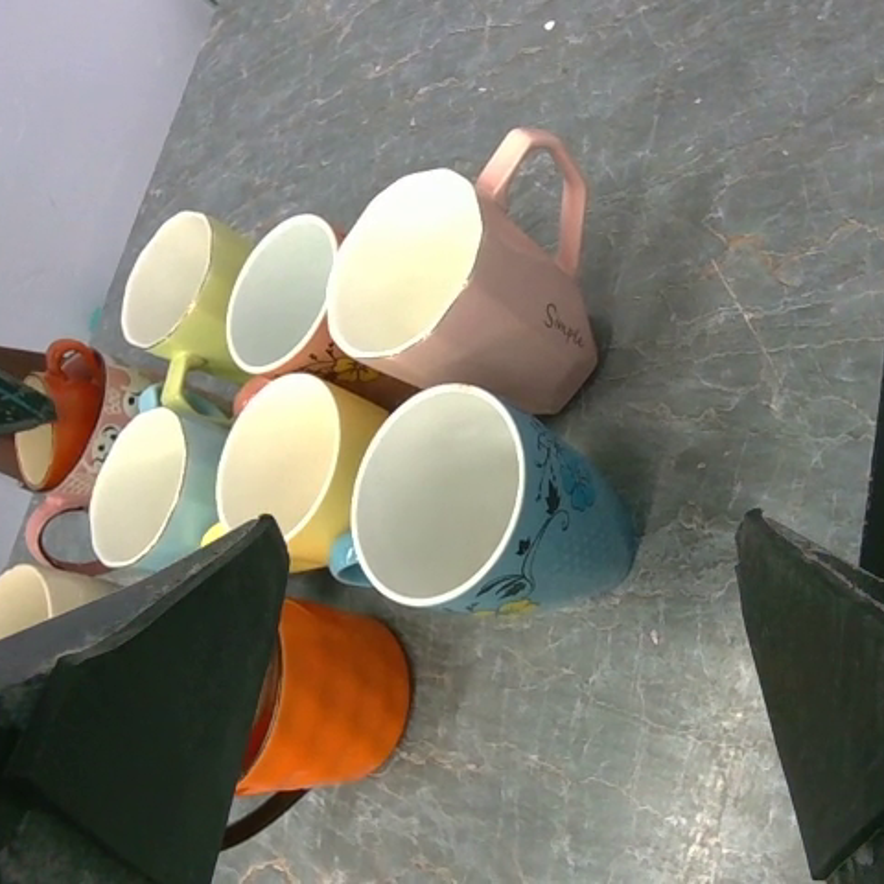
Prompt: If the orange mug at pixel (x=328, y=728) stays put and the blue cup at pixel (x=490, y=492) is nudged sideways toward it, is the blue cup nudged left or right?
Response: left

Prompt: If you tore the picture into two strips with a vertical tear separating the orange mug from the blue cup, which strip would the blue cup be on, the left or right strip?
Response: right

